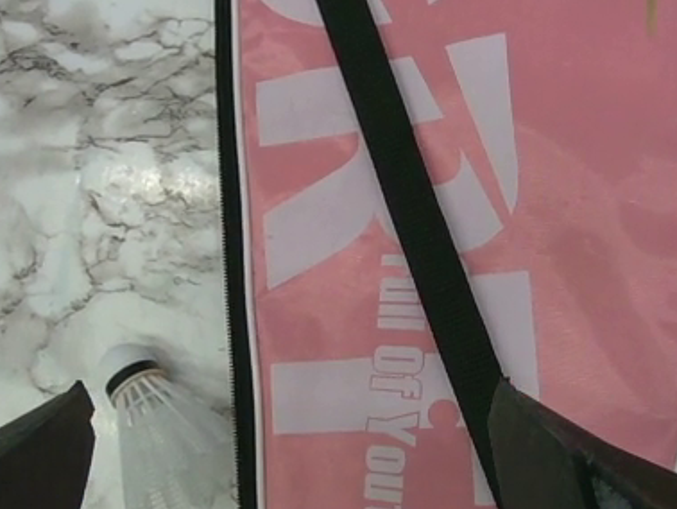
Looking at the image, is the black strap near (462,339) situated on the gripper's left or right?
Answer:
Right.
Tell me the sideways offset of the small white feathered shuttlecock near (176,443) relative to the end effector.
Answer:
5.8 centimetres to the left.
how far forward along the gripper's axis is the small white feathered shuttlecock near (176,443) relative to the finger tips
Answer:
Around 7.9 centimetres.
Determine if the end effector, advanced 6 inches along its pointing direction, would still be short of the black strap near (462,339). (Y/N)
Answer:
N.
